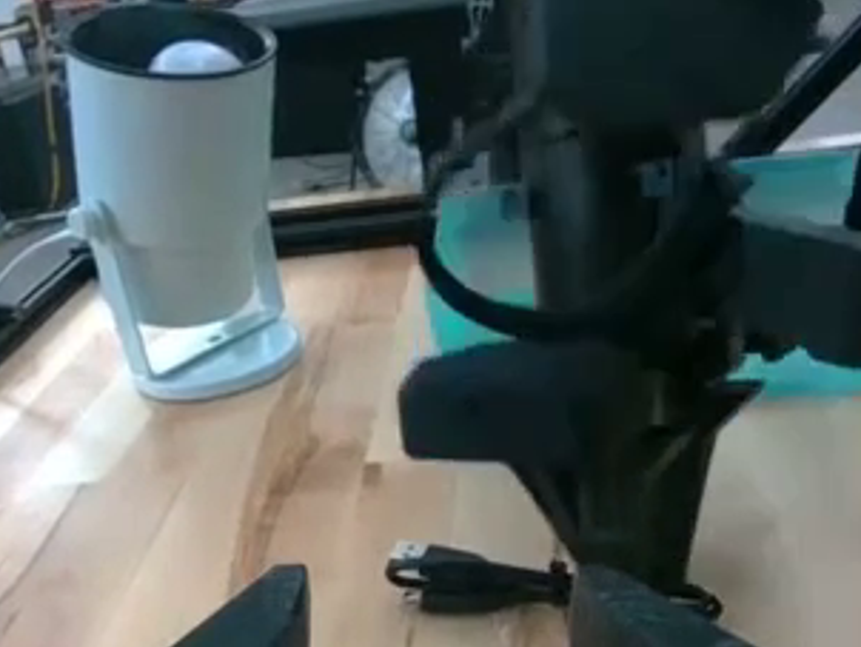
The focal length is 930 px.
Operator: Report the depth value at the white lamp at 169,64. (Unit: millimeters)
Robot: Roughly 562 millimeters.
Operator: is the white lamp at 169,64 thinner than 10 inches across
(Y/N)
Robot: Y
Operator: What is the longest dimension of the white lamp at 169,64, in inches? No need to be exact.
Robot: Approximately 10 inches.
